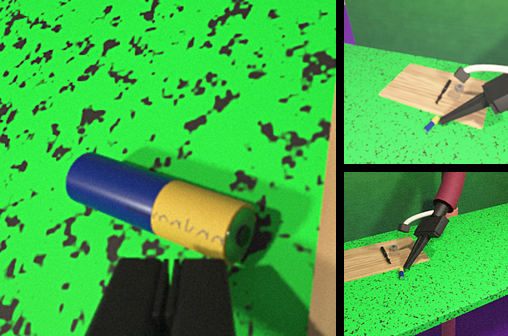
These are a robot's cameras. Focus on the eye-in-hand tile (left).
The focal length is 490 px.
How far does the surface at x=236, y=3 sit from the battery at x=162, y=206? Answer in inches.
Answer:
Approximately 3.0 inches.
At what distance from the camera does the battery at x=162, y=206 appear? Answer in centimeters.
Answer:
It's roughly 11.4 centimeters from the lens.
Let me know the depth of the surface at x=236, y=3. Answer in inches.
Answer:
Around 6.0 inches.
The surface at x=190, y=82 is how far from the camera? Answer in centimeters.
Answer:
Depth: 14.7 centimeters.
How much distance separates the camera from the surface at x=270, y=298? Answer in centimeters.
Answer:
It's about 10.8 centimeters away.
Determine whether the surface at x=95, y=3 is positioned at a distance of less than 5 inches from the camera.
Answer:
No.
